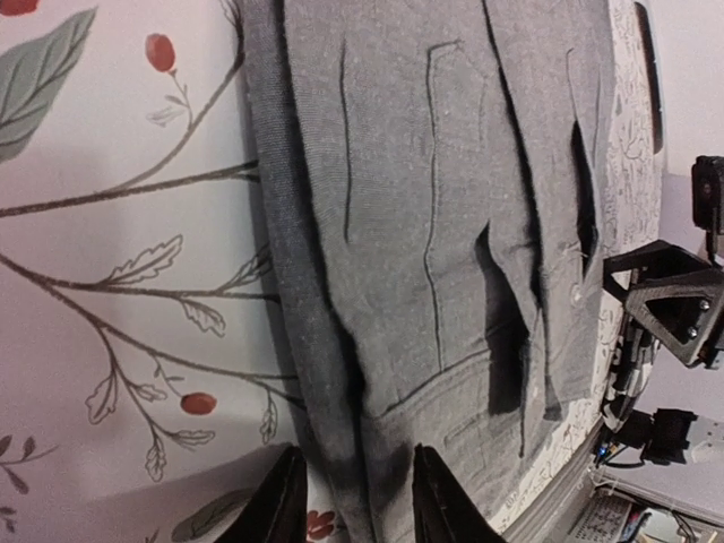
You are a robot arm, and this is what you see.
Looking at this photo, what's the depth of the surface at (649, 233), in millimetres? It's about 482mm away.
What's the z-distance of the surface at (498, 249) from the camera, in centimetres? Approximately 12.3cm.
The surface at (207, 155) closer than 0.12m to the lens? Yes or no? Yes
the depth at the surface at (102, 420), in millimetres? Depth: 61mm.
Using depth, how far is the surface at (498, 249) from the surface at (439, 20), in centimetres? It's about 7.5cm.
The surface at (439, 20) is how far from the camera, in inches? Maybe 3.7in.
